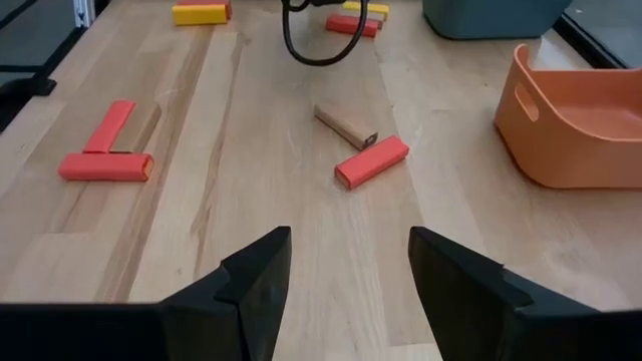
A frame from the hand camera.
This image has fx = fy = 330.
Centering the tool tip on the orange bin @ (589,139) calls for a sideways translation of 0.191 meters to the right.
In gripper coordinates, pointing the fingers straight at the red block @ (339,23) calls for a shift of 0.013 meters to the right and 0.108 meters up.
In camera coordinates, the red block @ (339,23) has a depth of 0.478 meters.
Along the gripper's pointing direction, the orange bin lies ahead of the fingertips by 0.144 meters.
